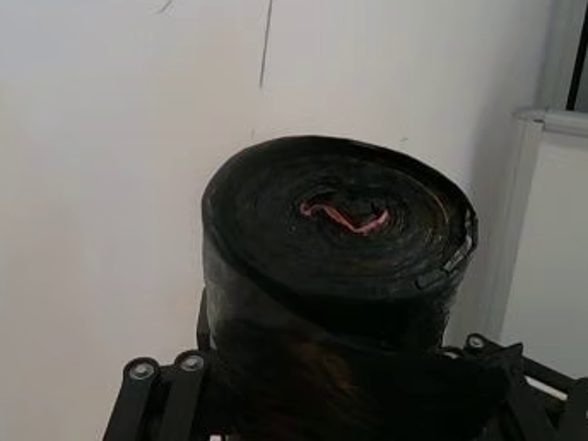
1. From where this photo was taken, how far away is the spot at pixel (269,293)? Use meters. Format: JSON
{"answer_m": 0.138}
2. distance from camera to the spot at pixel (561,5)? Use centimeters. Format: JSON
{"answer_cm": 81.0}
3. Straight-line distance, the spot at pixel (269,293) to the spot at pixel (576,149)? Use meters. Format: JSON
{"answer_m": 0.644}
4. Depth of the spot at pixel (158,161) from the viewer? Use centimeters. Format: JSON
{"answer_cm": 32.1}
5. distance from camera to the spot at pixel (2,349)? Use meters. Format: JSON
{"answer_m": 0.259}
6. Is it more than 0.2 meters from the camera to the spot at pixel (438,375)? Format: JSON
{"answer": false}
